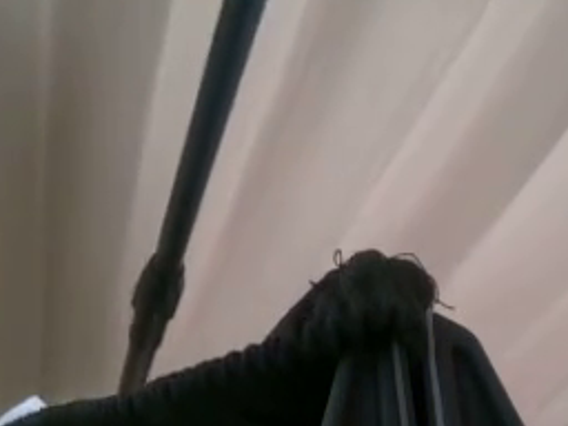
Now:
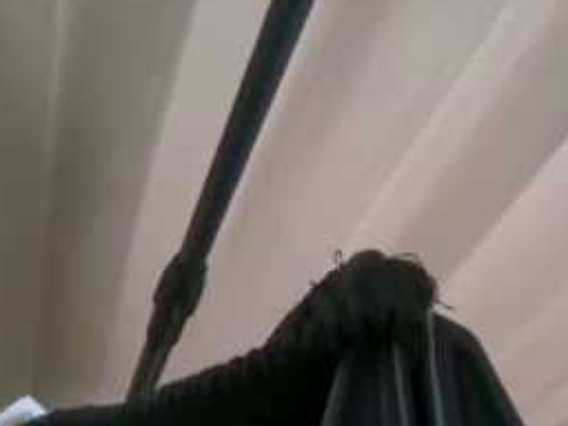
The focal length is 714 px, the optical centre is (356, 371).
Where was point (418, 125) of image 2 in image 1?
[412, 117]
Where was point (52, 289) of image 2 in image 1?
[51, 289]
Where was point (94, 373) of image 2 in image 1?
[94, 372]
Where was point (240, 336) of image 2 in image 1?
[243, 334]
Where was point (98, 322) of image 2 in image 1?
[98, 322]
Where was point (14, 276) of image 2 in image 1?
[13, 277]
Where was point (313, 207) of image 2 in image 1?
[310, 203]
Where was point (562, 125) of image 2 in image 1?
[562, 114]
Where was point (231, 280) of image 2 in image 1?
[231, 278]
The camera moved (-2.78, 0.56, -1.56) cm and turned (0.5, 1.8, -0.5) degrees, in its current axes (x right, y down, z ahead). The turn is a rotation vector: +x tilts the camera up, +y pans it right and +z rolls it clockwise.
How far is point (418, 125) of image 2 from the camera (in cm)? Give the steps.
Match in image 1: (412, 117)
Lens distortion: small
Without the rotation = (412, 117) rotated by (-0.5, -1.8, 0.5) degrees = (392, 125)
Parallax in x = 392 - 418 = -26 px
Pixels from centre = 392 - 356 = 36 px
Depth = (focal length × move right - pixels from centre × move ahead) / parallax = (714 × (-2.78) - 36 × (-1.56)) / (-26) = (-1984.92 - (-56.16)) / (-26) = -1928.76 / (-26) = 74.2 cm
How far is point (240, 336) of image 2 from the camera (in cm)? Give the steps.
Match in image 1: (243, 334)
Lens distortion: small
Without the rotation = (243, 334) rotated by (-0.5, -1.8, 0.5) degrees = (220, 339)
Parallax in x = 220 - 240 = -20 px
Pixels from centre = 220 - 356 = -136 px
Depth = (focal length × move right - pixels from centre × move ahead) / parallax = (714 × (-2.78) - (-136) × (-1.56)) / (-20) = (-1984.92 - 212.16) / (-20) = -2197.08 / (-20) = 109.9 cm
